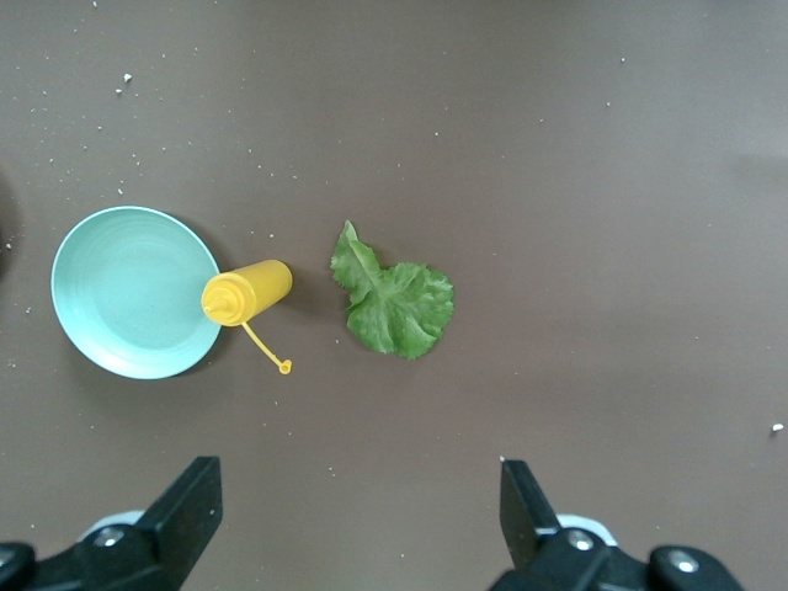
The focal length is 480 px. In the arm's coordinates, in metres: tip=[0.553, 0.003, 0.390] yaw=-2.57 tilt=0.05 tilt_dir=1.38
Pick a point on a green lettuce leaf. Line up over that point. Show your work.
Green lettuce leaf: pixel (400, 310)
Going straight down, the gripper lands at: (397, 298)
Error right in the picture: about 0.004 m
Error up in the picture: about -0.014 m
Picture right, in the arm's axes = (cos(yaw), sin(yaw)) = (cos(-2.57), sin(-2.57)) = (-0.841, -0.541)
Picture up, in the arm's axes = (-sin(yaw), cos(yaw)) = (0.541, -0.841)
Move = error right * picture right + error up * picture up = 0.004 * (-0.841, -0.541) + (-0.014) * (0.541, -0.841) = (-0.011, 0.010) m
New position = tip + move = (0.553, 0.003) + (-0.011, 0.010) = (0.542, 0.013) m
Length of the move = sqrt((-0.011)^2 + 0.010^2) = 0.015 m
Lined up already (within 0.02 m)? 0.015 < 0.02, so yes
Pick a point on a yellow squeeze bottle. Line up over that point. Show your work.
Yellow squeeze bottle: pixel (239, 294)
Going straight down, the gripper lands at: (397, 298)
Error right in the picture: about -0.129 m
Error up in the picture: about 0.026 m
Picture right, in the arm's axes = (cos(yaw), sin(yaw)) = (cos(-2.57), sin(-2.57)) = (-0.841, -0.541)
Picture up, in the arm's axes = (-sin(yaw), cos(yaw)) = (0.541, -0.841)
Move = error right * picture right + error up * picture up = -0.129 * (-0.841, -0.541) + 0.026 * (0.541, -0.841) = (0.123, 0.048) m
New position = tip + move = (0.553, 0.003) + (0.123, 0.048) = (0.676, 0.051) m
Length of the move = sqrt(0.123^2 + 0.048^2) = 0.132 m
Lined up already (within 0.02 m)? 0.132 >= 0.02, so no
